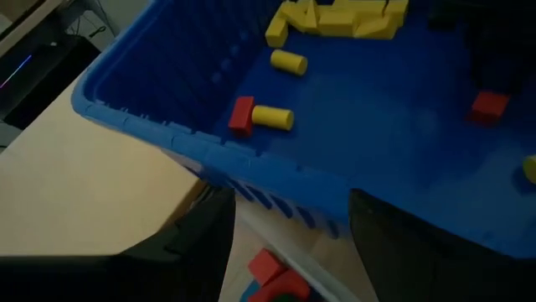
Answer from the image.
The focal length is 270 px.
Operator: Relative to the photo, should the flat-faced red plastic block at [240, 124] be pushed down or up so it arrives at the yellow brick at [276, 33]?
Robot: up
Operator: The yellow brick at [276, 33] narrower than 2 centimeters? True or false?
Robot: false
